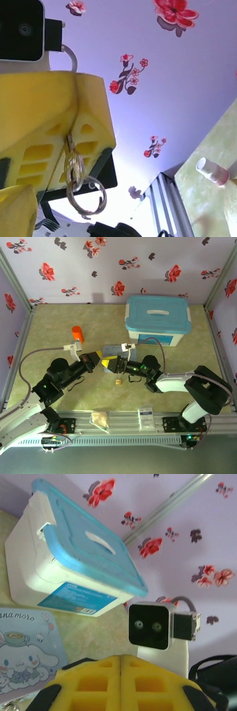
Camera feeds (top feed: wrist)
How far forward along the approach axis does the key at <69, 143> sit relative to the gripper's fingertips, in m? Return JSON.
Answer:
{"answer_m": 0.013}
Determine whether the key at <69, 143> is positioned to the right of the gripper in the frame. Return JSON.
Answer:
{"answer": false}
